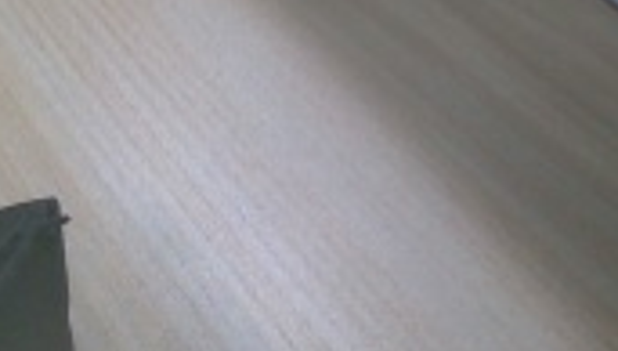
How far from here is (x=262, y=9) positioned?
0.151 m

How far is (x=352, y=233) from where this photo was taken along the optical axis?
12.4 cm

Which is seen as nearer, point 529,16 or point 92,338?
point 92,338

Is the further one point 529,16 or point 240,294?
point 529,16

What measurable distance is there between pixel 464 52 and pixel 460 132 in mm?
18

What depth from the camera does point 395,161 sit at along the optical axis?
0.131 meters

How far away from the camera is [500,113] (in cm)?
13.7

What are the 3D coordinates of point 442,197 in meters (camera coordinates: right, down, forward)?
(0.022, 0.004, 0.127)

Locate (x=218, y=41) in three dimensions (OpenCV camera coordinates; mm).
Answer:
(-17, -25, 146)

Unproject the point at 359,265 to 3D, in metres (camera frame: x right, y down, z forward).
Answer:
(0.008, 0.014, 0.120)

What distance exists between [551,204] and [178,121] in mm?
64

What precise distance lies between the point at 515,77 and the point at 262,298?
62mm

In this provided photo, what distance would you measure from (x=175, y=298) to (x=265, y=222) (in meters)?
0.019

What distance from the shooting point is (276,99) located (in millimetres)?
139

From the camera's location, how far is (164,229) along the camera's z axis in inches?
4.88

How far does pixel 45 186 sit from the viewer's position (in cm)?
12.9

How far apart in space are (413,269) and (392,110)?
0.102ft

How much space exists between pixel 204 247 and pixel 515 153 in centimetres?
5.4

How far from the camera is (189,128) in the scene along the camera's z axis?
0.443 ft

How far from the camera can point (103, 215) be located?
0.412ft
